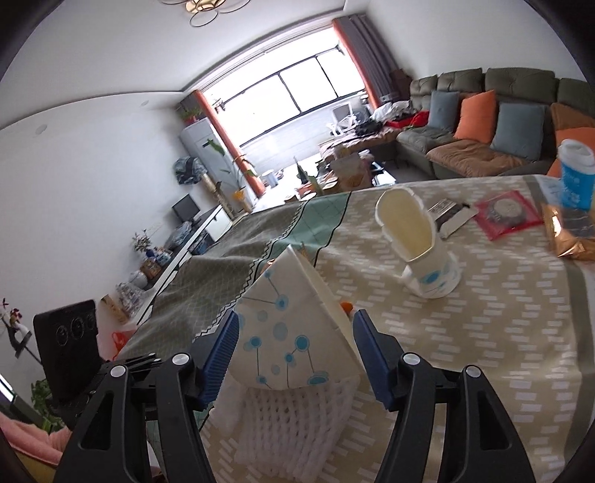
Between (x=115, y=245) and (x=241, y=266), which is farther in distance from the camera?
(x=115, y=245)

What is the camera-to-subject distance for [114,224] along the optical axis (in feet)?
5.610

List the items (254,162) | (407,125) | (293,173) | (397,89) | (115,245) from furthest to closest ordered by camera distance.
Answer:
(254,162) > (293,173) > (397,89) > (407,125) > (115,245)

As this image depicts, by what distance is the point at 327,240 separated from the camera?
0.959 feet

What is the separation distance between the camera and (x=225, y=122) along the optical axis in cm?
412.0

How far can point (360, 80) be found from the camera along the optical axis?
3516 mm

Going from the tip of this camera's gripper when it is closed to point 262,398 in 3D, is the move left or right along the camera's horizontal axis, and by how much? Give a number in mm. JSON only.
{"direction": "left", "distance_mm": 25}

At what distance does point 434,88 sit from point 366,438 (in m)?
2.672

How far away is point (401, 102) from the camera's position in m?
2.195

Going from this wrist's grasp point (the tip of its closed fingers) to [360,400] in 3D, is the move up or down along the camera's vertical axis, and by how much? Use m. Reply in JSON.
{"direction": "down", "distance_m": 0.058}

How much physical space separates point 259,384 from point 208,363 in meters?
0.082

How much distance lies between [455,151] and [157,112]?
386.4cm

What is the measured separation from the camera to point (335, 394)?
0.429 feet

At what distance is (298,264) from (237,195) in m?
3.396

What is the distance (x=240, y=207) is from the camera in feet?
11.201

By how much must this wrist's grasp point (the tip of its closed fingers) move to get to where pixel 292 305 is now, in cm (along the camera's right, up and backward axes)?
(-0.2, 0.7, -0.5)

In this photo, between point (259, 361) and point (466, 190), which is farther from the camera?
point (466, 190)

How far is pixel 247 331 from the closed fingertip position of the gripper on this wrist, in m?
0.037

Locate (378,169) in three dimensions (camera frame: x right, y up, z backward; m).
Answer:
(0.506, 0.517, -1.236)

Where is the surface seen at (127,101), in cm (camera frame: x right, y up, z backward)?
(-206.0, 192.6, -175.6)

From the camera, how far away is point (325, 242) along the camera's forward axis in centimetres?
29.2

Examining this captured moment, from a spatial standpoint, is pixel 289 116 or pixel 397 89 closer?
pixel 397 89

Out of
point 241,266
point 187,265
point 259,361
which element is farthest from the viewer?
point 187,265

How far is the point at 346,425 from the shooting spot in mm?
114

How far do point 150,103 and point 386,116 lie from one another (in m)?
3.225

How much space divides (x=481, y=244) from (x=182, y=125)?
4.301 m

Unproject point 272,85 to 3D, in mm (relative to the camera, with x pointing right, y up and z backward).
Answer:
(-463, 3646, -3856)
